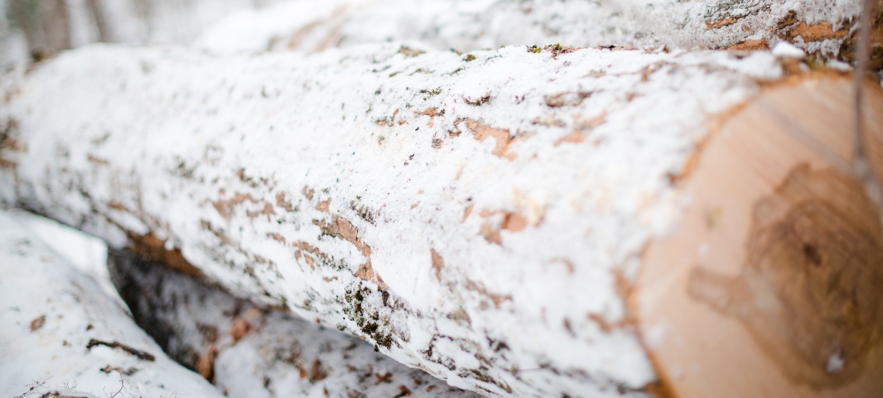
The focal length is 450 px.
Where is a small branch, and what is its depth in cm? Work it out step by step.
Position in the image: (123, 348)
Edge pixels: (89, 341), (155, 357)
Apparent size = √((155 − 89)² + (357 − 341)²) = 68 px
Actual size ≈ 6.5 cm
Depth = focal length × actual size ÷ apparent size = 450 × 6.5 ÷ 68 = 43.0 cm
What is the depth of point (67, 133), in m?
0.57
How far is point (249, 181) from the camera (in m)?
0.40
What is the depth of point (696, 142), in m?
0.22
